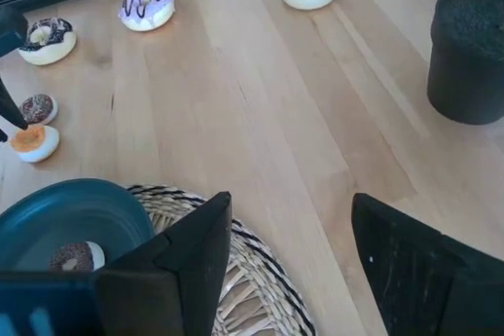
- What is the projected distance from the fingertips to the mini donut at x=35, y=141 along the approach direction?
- 25.7 cm
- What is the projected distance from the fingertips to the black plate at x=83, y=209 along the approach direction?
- 17.9 cm
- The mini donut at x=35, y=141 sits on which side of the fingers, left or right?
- Left
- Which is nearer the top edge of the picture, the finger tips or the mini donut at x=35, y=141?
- The mini donut at x=35, y=141
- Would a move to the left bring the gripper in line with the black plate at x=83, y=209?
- Yes
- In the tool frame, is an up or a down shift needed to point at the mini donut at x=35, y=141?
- Down
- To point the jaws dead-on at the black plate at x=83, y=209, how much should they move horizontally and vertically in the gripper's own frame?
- Left 19.3 cm / down 9.9 cm
